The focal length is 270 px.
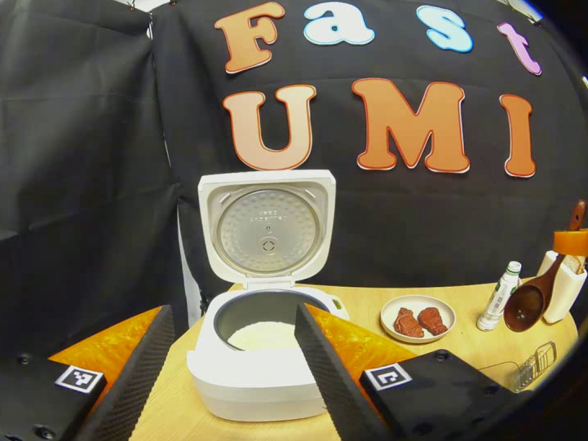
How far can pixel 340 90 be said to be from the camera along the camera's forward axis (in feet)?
2.279

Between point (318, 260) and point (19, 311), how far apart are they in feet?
2.449

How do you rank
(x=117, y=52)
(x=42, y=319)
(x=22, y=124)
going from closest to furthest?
1. (x=22, y=124)
2. (x=42, y=319)
3. (x=117, y=52)

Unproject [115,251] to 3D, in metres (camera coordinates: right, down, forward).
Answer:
(-0.560, 0.124, 0.684)

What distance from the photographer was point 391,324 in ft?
1.798

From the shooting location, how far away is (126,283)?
725 mm

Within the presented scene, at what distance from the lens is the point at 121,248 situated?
71.2 centimetres

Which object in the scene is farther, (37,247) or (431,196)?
(431,196)

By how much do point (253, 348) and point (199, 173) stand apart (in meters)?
0.771

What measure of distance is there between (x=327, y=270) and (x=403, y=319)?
372mm

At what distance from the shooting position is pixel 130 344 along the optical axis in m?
0.085

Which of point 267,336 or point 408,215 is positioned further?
point 408,215

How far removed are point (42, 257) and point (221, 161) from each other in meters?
0.729

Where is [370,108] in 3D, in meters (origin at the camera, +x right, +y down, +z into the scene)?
(0.243, -0.360, 0.680)

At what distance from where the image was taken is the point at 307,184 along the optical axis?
0.426m

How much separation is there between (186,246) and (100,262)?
1.439ft

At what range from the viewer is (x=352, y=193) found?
78.0cm

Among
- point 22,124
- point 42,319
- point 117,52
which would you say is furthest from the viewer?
point 117,52

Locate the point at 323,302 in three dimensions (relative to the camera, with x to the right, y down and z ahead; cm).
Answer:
(6.0, 17.0, 46.3)

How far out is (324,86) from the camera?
0.707 m

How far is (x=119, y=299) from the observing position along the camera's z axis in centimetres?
69.3

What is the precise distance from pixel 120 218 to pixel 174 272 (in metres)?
0.403

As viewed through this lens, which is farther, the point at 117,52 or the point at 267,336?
the point at 117,52
